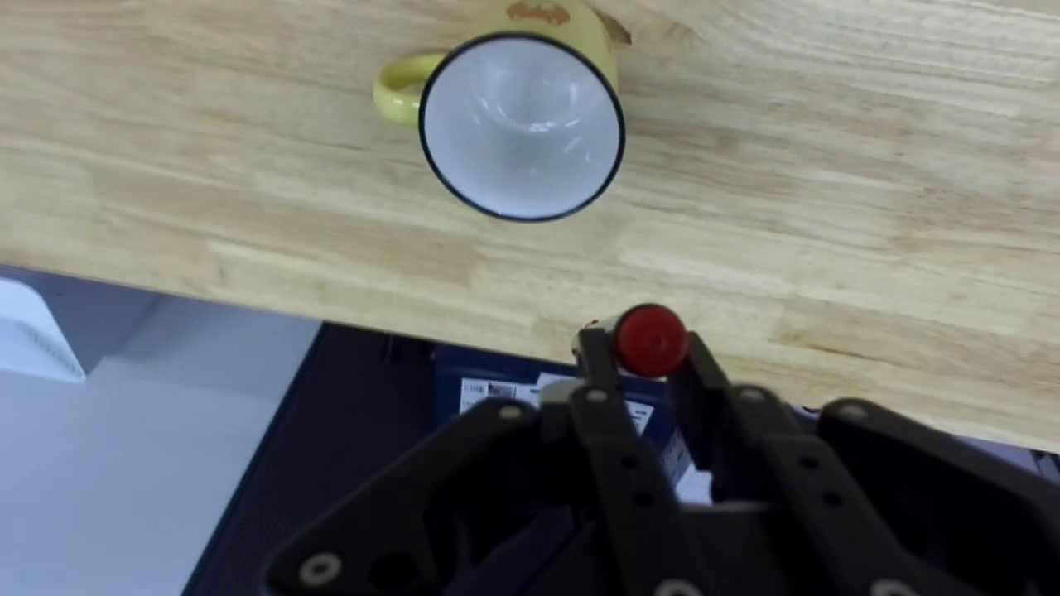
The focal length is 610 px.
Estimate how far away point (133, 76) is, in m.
0.385
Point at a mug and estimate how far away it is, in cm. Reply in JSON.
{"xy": [517, 117], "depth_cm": 35.3}
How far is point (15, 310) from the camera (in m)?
0.912
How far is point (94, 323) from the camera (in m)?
1.022
